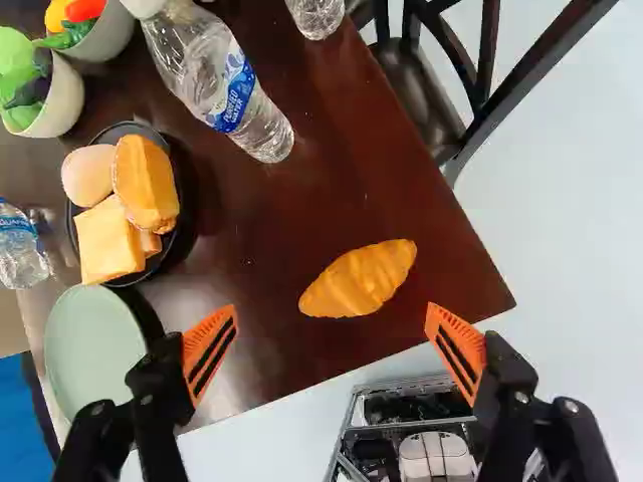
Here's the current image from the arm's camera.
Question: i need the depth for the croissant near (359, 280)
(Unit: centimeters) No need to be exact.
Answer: About 24 cm

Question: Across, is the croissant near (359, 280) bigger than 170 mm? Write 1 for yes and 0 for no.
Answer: 0

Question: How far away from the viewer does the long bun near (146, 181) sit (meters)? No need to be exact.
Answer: About 0.31 m

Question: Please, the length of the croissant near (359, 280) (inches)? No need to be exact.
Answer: About 5 in

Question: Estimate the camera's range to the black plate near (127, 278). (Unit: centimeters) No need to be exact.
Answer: About 37 cm

